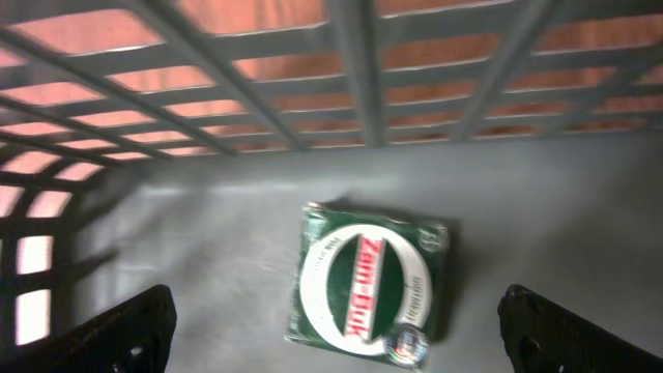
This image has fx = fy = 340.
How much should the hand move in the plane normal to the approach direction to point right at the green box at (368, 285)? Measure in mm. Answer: right 16, down 29
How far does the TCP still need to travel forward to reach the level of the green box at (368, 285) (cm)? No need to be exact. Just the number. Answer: 4
